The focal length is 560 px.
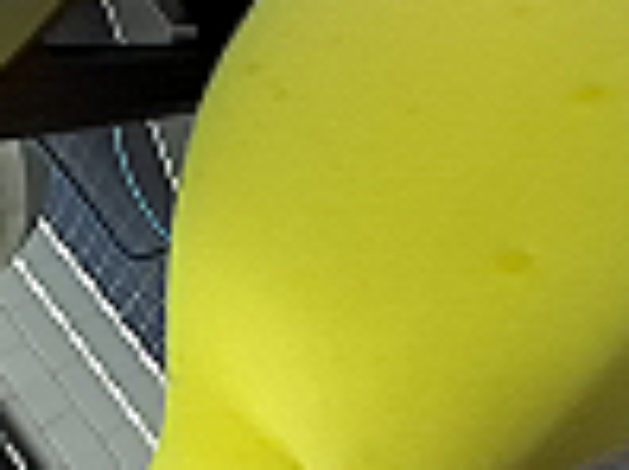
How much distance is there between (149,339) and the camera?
44.10 inches

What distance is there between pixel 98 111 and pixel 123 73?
1.6cm

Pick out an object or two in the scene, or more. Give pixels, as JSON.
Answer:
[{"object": "sponge", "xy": [460, 244]}]

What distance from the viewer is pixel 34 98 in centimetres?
14.2

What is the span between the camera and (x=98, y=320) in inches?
43.56

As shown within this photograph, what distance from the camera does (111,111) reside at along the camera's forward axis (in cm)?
16.1

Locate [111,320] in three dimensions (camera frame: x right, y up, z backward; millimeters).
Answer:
(-424, -179, -1124)

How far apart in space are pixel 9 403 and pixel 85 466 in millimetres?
168

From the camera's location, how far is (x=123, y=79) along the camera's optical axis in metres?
0.164

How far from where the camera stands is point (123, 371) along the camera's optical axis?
107.3cm

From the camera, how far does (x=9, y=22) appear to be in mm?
117

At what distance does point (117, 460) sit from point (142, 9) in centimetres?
76.5

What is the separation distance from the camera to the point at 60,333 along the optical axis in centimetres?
103.9

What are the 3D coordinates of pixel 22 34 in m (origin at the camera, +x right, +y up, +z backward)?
(-0.065, 0.045, -0.121)

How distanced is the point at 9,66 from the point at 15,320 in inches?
39.60
